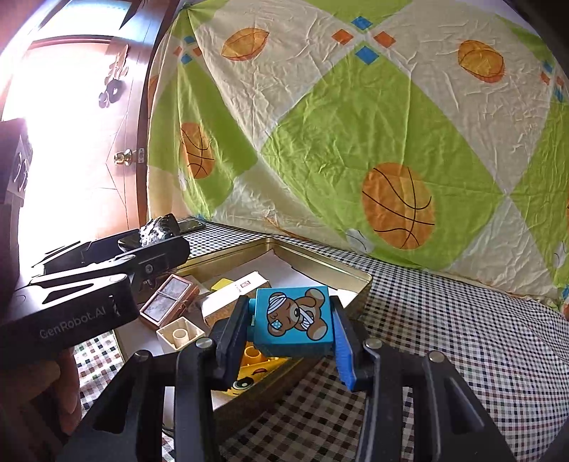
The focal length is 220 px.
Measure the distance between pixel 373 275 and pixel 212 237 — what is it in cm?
36.2

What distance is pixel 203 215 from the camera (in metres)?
0.57

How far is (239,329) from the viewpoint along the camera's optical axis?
89mm

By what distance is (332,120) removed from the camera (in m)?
0.36

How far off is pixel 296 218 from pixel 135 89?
786 mm

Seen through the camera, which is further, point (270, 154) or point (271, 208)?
point (271, 208)

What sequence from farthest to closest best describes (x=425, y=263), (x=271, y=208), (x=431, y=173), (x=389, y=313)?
(x=271, y=208)
(x=425, y=263)
(x=431, y=173)
(x=389, y=313)

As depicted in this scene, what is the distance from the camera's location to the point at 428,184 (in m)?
0.33

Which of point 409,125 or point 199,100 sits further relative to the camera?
point 199,100

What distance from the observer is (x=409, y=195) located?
350 millimetres

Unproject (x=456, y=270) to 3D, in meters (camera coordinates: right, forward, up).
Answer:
(0.347, 0.348, -0.053)

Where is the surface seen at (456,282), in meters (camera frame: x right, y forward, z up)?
(0.361, 0.359, -0.080)

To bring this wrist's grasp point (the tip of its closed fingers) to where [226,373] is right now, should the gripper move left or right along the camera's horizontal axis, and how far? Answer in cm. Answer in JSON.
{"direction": "left", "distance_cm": 2.3}

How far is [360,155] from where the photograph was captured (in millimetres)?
367

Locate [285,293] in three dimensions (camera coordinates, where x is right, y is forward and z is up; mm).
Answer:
(-1, 110, -25)

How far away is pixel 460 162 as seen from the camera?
11.27 inches

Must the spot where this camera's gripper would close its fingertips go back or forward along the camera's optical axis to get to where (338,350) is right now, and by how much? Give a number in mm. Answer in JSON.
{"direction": "back", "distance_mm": 43}

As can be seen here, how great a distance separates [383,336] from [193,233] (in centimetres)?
46.4

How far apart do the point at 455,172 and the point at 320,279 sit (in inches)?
12.60

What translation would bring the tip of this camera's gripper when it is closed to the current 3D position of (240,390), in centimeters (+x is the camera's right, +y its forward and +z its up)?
(-3.7, 0.9, -7.6)

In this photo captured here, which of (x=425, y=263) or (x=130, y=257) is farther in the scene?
(x=425, y=263)

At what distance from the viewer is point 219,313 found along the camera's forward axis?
0.20m

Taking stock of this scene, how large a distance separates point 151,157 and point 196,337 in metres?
0.66

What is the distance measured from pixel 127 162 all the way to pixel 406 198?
2.877ft

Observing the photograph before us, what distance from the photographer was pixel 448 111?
26.4cm

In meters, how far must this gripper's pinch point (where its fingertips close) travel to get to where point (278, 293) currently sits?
0.02

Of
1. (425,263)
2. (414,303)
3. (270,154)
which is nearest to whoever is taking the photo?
(414,303)
